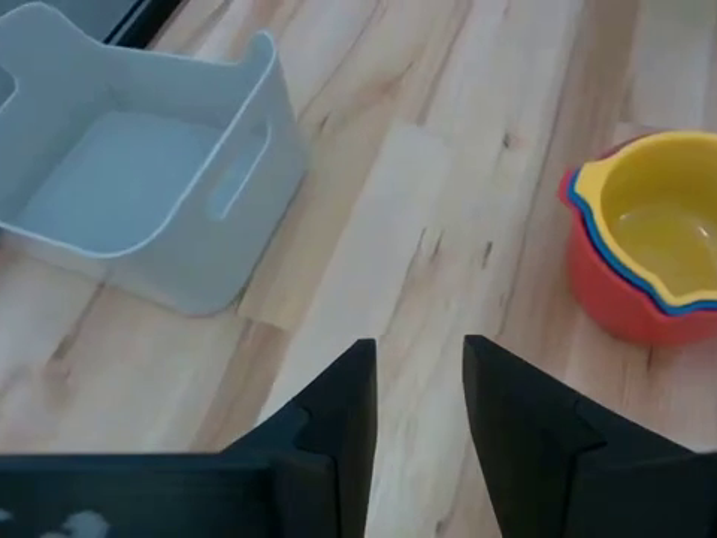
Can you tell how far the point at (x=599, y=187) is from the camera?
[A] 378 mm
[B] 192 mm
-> [B] 192 mm
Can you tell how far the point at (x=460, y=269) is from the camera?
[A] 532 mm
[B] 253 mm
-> [B] 253 mm
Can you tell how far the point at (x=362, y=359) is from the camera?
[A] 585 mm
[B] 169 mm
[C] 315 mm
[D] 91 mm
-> [D] 91 mm
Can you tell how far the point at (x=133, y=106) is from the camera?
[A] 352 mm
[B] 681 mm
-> [A] 352 mm
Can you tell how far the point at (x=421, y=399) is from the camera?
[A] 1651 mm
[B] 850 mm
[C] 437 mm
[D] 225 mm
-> [D] 225 mm
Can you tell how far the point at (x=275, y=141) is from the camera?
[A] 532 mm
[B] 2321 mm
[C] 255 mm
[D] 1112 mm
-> [C] 255 mm
